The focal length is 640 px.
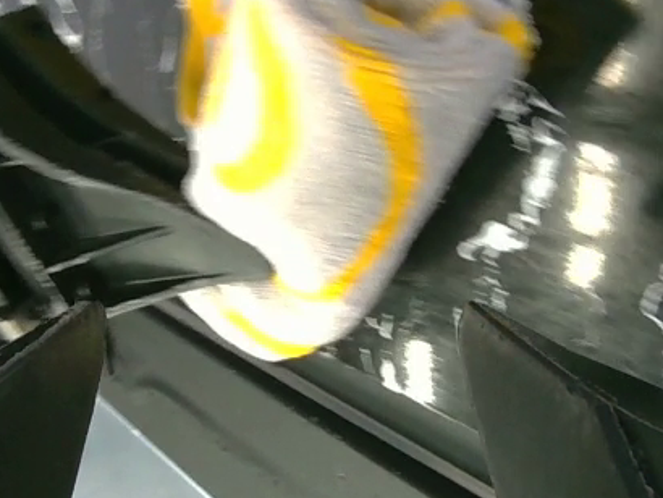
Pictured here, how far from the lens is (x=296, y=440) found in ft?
1.059

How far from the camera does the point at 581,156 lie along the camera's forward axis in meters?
0.172

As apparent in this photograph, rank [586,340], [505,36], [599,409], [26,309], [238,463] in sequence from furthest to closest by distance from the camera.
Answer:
[238,463]
[26,309]
[586,340]
[505,36]
[599,409]

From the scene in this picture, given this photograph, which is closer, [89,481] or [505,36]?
[505,36]

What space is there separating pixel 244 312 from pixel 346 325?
0.037 m

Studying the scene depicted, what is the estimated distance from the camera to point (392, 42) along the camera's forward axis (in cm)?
14.4

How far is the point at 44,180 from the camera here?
0.656ft

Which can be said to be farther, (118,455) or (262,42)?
(118,455)

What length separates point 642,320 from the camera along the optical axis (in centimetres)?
17.5

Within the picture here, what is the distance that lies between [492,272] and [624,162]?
2.17 inches

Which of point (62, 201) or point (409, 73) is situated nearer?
point (409, 73)

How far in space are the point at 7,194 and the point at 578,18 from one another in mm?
175

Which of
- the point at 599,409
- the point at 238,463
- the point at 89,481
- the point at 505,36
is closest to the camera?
the point at 599,409

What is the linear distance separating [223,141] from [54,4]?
0.255 meters

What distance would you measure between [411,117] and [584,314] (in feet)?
0.277

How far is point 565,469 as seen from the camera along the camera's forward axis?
9.7 centimetres

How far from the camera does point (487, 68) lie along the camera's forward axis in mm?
154

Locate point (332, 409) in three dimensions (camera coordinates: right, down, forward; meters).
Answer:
(0.000, 0.076, 0.304)

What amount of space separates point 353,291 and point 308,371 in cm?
12.9

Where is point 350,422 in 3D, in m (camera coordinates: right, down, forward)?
(0.008, 0.081, 0.297)

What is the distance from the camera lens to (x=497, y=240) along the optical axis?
0.654ft

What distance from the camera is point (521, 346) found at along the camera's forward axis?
0.377 feet

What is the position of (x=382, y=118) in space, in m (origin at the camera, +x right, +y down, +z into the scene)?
(0.011, -0.029, 0.143)
